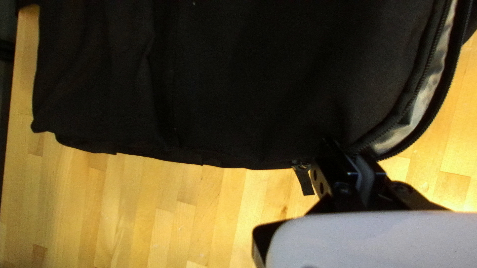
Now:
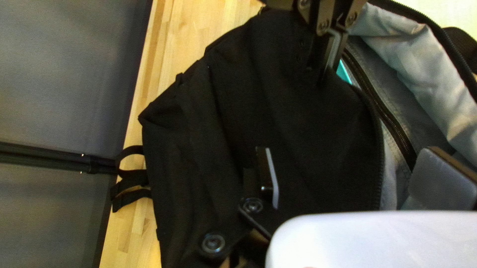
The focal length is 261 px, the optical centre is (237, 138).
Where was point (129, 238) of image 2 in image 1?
[42, 140]
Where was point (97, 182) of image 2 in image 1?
out of view
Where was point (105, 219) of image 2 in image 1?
[7, 119]
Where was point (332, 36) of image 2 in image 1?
out of view
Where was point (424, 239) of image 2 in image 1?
on the gripper
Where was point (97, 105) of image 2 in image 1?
out of view
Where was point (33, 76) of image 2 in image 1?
out of view
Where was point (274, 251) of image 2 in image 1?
on the gripper
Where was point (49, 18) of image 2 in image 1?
out of view
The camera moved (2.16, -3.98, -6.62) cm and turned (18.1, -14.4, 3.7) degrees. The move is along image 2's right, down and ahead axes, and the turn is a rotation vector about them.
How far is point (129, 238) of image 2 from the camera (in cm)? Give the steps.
Same point in image 1: (42, 140)
Lens distortion: small
Without the rotation = (42, 140) rotated by (-18.1, 14.4, -3.7) degrees = (125, 229)
Shift in y = 229 - 238 = -9 px, too small to triangulate
Depth ≈ 49.4 cm
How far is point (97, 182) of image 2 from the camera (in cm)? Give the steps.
Same point in image 1: out of view, so can't triangulate
Depth ≈ 65.9 cm
